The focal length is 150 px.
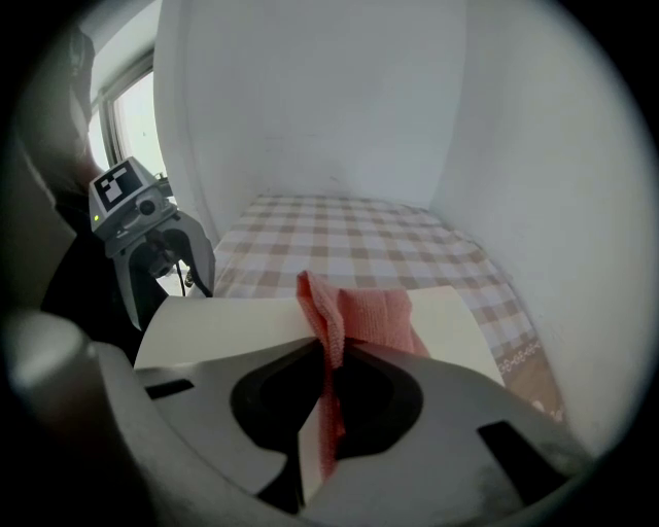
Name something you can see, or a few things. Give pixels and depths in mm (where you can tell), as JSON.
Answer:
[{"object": "white wall", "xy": [309, 92]}, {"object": "cloth", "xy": [355, 315], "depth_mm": 110}]

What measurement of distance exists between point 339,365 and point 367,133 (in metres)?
0.594

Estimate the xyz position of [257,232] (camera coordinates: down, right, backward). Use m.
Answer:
(-0.061, -0.162, -0.323)

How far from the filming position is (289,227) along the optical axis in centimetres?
34.5

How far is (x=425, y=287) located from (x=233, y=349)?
0.914ft

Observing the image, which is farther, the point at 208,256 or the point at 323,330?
the point at 208,256

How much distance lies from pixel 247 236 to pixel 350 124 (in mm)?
460

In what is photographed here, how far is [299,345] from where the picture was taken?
0.293ft

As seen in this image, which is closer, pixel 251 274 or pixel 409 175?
pixel 251 274

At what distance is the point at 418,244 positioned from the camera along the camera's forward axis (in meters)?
0.336

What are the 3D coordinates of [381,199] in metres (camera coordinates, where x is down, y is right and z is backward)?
(-0.235, 0.196, -0.566)

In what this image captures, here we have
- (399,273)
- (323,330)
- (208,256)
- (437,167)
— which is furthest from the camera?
(437,167)

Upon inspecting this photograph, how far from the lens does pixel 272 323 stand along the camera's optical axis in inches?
4.77

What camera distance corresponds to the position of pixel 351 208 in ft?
1.491

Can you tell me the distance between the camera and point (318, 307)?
105 mm

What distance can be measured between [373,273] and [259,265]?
0.193 m

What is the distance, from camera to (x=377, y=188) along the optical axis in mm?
541

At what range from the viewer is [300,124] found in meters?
0.392
